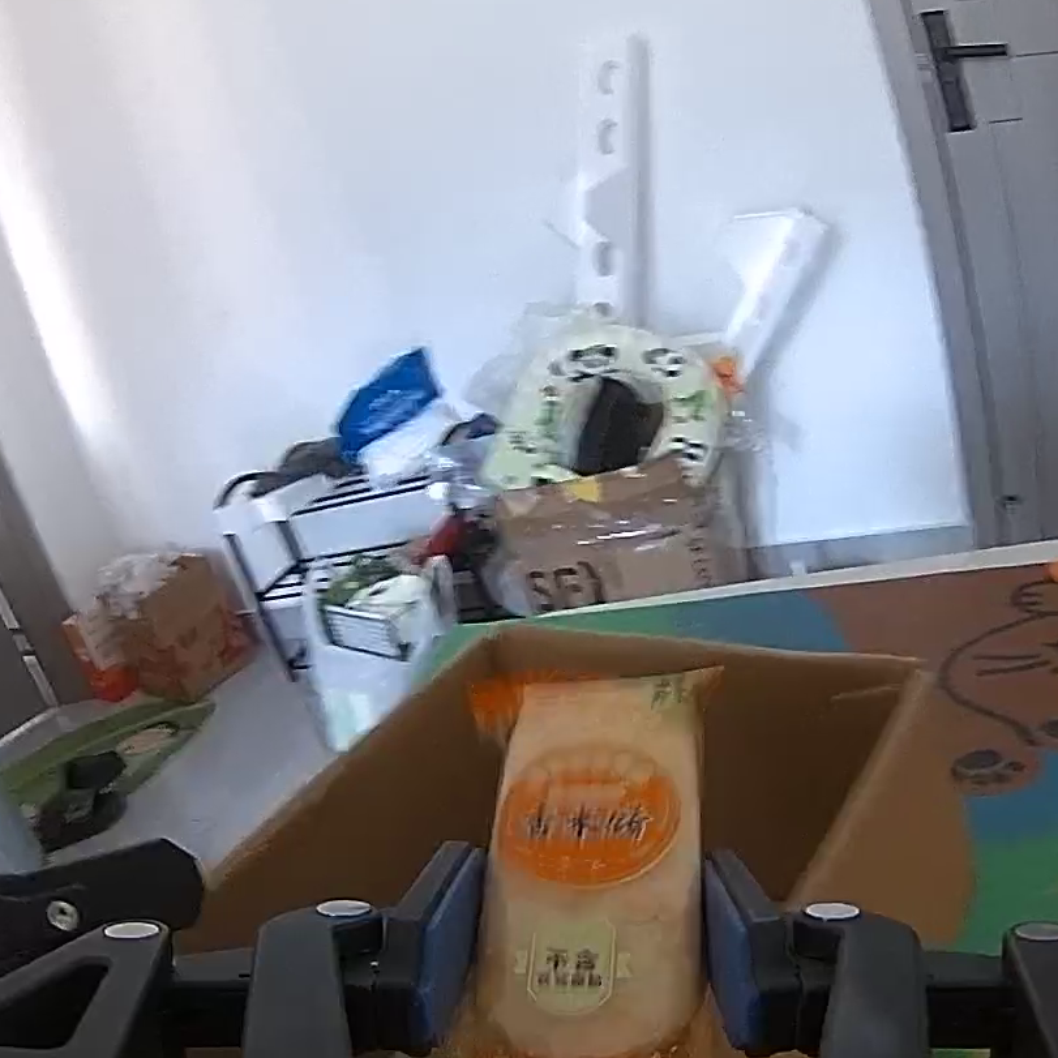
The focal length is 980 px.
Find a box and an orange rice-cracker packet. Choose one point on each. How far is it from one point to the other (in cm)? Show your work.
Box: pixel (611, 536), depth ≈ 176.9 cm
Orange rice-cracker packet: pixel (582, 1031), depth ≈ 11.8 cm
Difference in the image plane ≈ 23.5 cm
Depth difference = 176.9 - 11.8 = 165.1 cm
Total distance = sqrt(difference in the image plane^2 + depth difference^2) = sqrt(23.5^2 + 165.1^2) = 166.8 cm
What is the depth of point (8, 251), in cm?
220.9
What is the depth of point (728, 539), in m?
1.881
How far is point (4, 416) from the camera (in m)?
2.332
